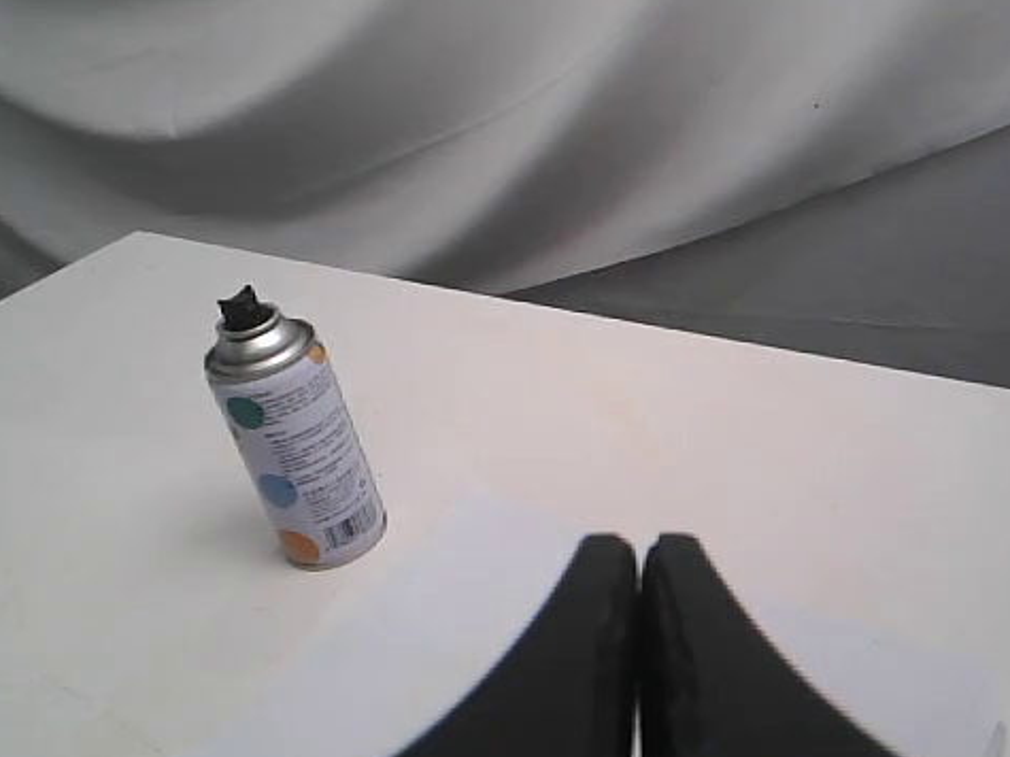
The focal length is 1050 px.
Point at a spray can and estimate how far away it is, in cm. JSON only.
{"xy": [268, 366], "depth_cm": 51.3}
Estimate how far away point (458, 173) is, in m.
1.08
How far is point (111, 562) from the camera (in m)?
0.62
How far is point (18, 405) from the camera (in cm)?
79.6
